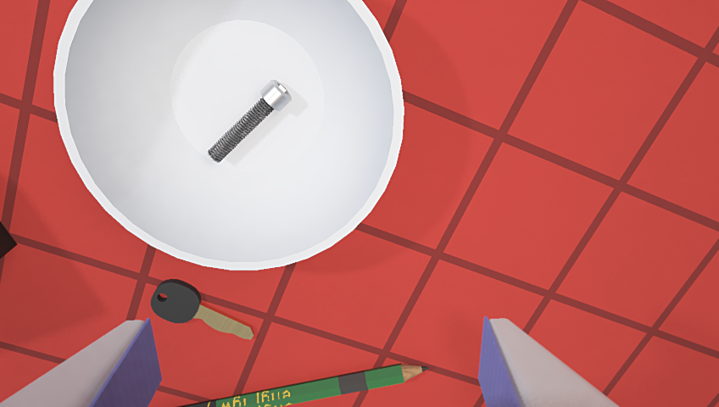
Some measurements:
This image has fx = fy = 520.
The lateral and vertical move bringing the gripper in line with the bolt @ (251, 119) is 29 millimetres to the left and 27 millimetres up.
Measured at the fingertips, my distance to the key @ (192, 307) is 123 millimetres.
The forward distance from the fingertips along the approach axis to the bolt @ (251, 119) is 86 millimetres.
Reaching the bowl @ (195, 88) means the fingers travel 48 millimetres to the left, 37 millimetres up and 91 millimetres forward.
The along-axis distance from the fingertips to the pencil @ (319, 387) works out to 92 millimetres.
